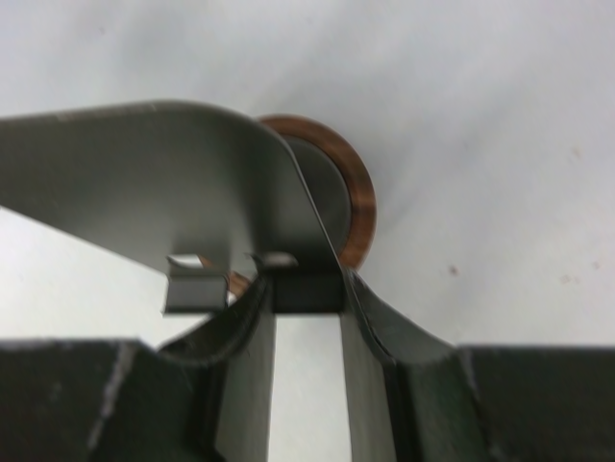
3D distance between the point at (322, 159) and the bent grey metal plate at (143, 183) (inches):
4.3
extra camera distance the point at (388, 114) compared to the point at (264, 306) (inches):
3.9
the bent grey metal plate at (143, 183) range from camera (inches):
3.0
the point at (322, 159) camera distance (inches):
6.9
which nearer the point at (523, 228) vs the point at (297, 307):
point at (297, 307)
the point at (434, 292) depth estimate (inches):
8.1
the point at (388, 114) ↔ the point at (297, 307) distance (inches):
4.9
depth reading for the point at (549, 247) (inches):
7.7
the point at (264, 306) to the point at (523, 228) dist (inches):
6.2
